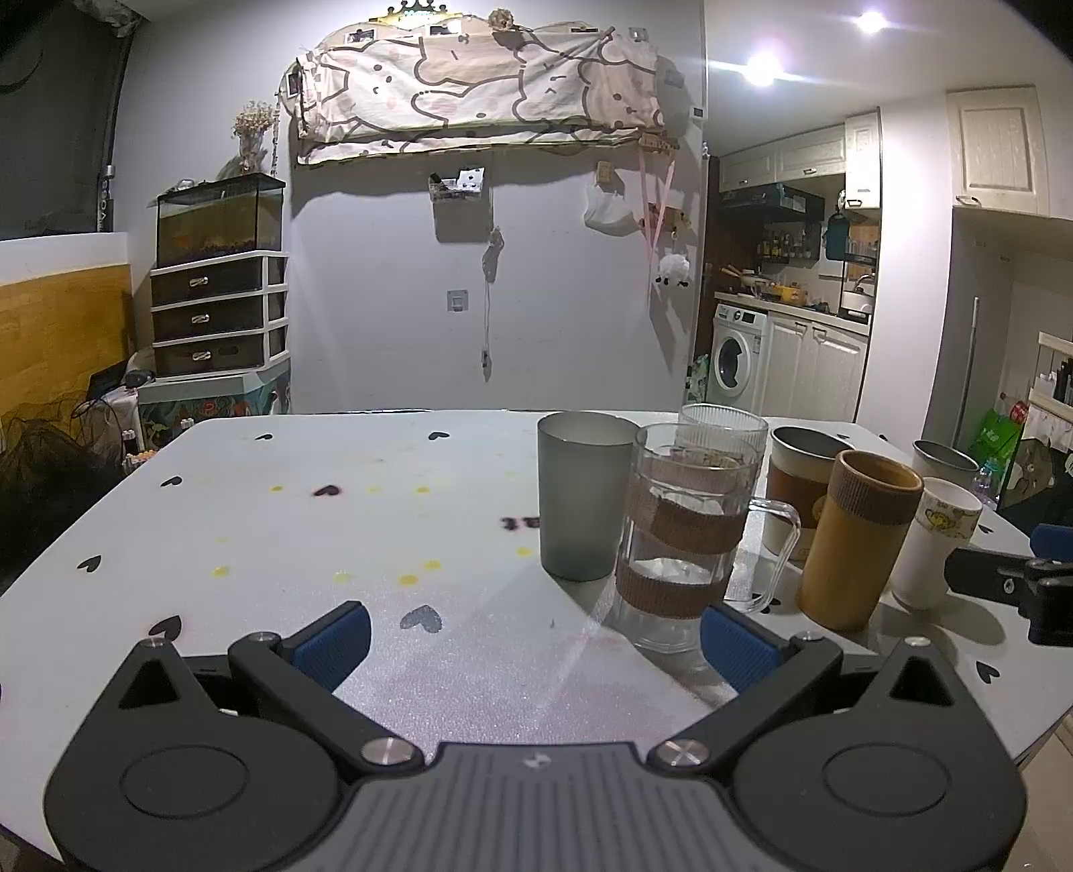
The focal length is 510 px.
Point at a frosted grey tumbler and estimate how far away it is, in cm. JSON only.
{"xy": [583, 449], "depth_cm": 31.5}
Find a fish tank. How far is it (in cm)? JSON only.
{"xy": [229, 216], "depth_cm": 86.8}
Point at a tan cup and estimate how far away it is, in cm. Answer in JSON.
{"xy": [873, 495], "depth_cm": 26.8}
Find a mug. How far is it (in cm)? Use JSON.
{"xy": [947, 513], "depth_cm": 28.3}
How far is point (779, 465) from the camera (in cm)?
37.9
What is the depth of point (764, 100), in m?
1.644
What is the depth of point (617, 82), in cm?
95.3
